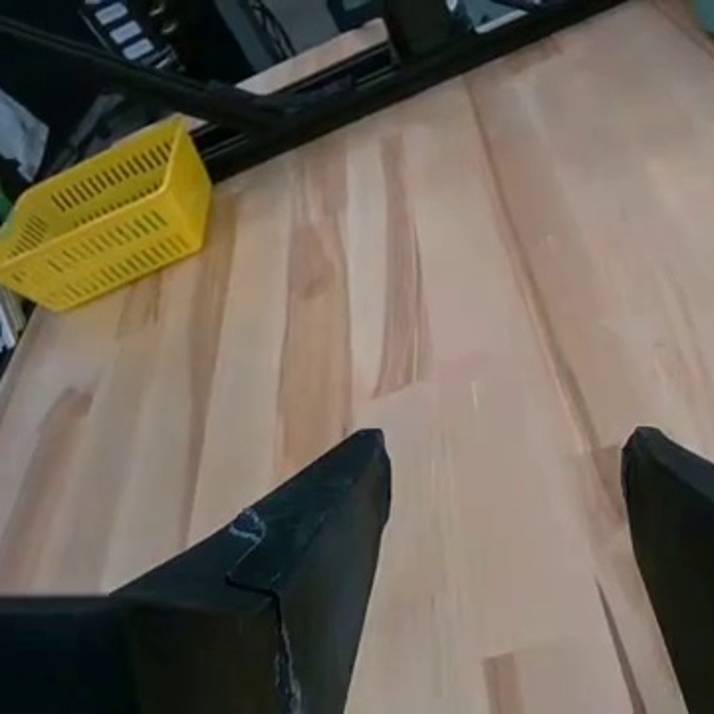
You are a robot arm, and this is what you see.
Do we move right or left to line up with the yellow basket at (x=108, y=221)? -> left
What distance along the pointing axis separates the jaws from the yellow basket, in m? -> roughly 0.333 meters
